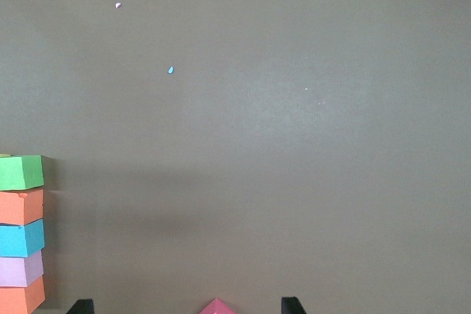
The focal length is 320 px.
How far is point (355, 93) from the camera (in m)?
0.572
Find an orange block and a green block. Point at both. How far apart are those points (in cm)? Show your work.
Orange block: at (16, 302), depth ≈ 60.9 cm
Green block: at (15, 173), depth ≈ 56.6 cm
Difference in the image plane ≈ 24.9 cm
Depth difference = 60.9 − 56.6 = 4.3 cm
Total distance = √(difference in the image plane² + depth difference²) = √(24.9² + 4.3²) = 25.3 cm
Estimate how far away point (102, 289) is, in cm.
66.4
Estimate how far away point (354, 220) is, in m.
0.611
